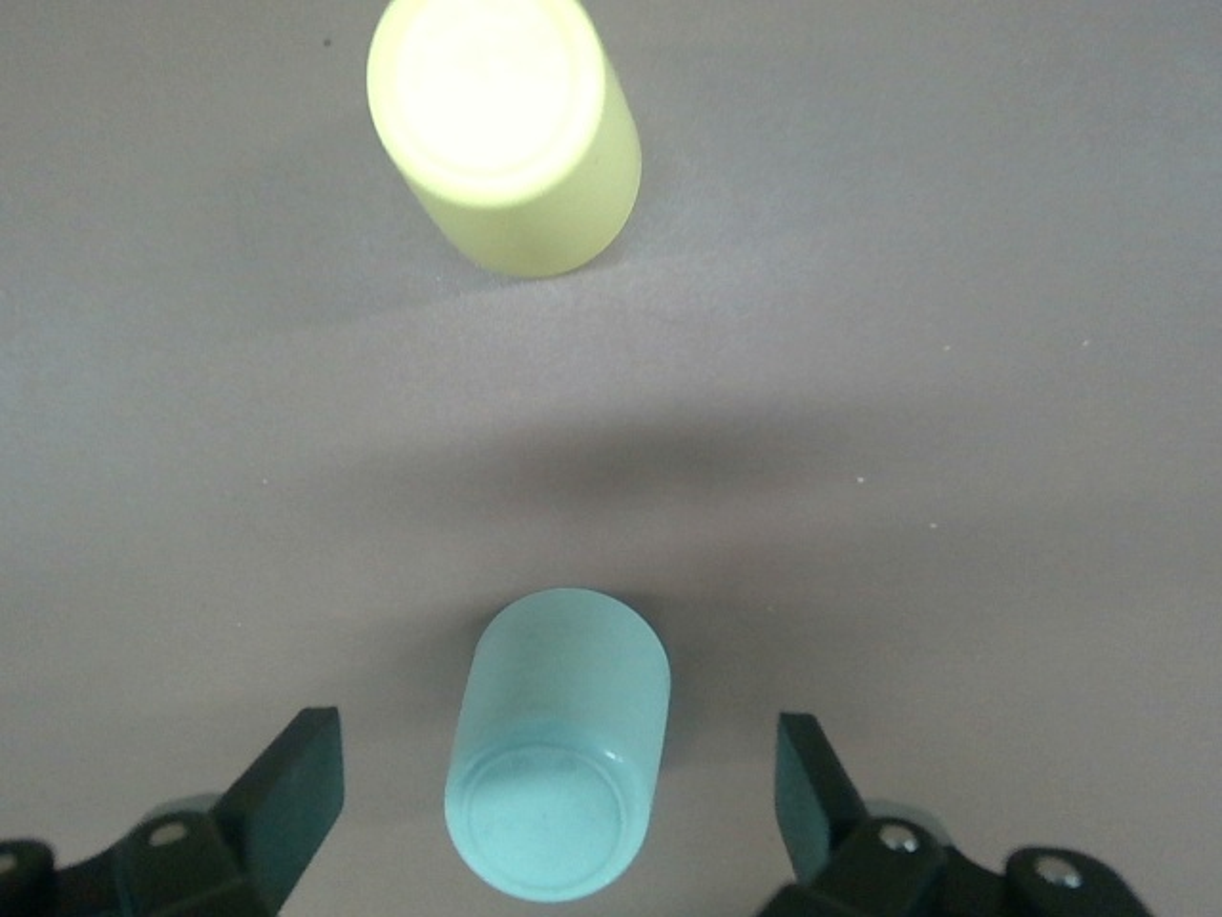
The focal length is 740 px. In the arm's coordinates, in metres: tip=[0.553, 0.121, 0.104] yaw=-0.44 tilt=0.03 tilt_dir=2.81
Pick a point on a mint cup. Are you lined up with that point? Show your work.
Mint cup: at (558, 768)
Spot straight below the gripper: (590, 599)
Offset right in the picture ~ -0.005 m
Offset up in the picture ~ -0.023 m
Picture right, in the arm's axes = (cos(yaw), sin(yaw)) = (cos(-0.44), sin(-0.44)) = (0.905, -0.426)
Picture up, in the arm's axes = (-sin(yaw), cos(yaw)) = (0.426, 0.905)
Move = offset right * picture right + offset up * picture up = -0.005 * (0.905, -0.426) + (-0.023) * (0.426, 0.905) = (-0.014, -0.019) m
New position = tip + move = (0.553, 0.121) + (-0.014, -0.019) = (0.539, 0.102) m
Length of the move = sqrt((-0.014)**2 + (-0.019)**2) = 0.024 m
Lined up (within 0.02 m)? 0.024 >= 0.02, so no
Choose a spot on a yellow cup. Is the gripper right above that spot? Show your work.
Yellow cup: at (505, 132)
Spot straight below the gripper: (590, 599)
Offset right in the picture ~ -0.013 m
Offset up in the picture ~ 0.134 m
Picture right, in the arm's axes = (cos(yaw), sin(yaw)) = (cos(-0.44), sin(-0.44)) = (0.905, -0.426)
Picture up, in the arm's axes = (-sin(yaw), cos(yaw)) = (0.426, 0.905)
Move = offset right * picture right + offset up * picture up = -0.013 * (0.905, -0.426) + 0.134 * (0.426, 0.905) = (0.045, 0.127) m
New position = tip + move = (0.553, 0.121) + (0.045, 0.127) = (0.598, 0.248) m
Length of the move = sqrt(0.045**2 + 0.127**2) = 0.135 m
Lined up (within 0.02 m)? 0.135 >= 0.02, so no
